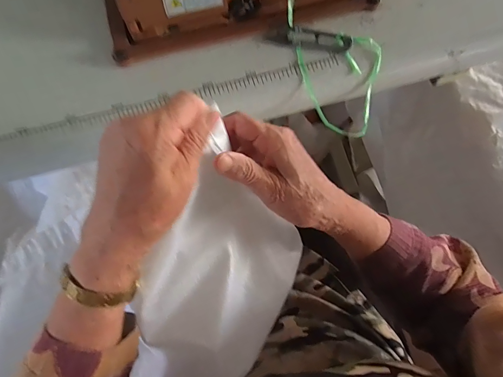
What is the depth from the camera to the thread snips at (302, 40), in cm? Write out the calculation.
Opposite edges: (267, 32), (351, 46)
Real size across the line of sight ≈ 9.9 cm
Size in the image = √((351 − 267)² + (46 − 32)²) = 85 px
Focal length ≈ 340 px
Distance = focal length × real size ÷ size in the image = 340 × 9.9 ÷ 85 = 39.6 cm
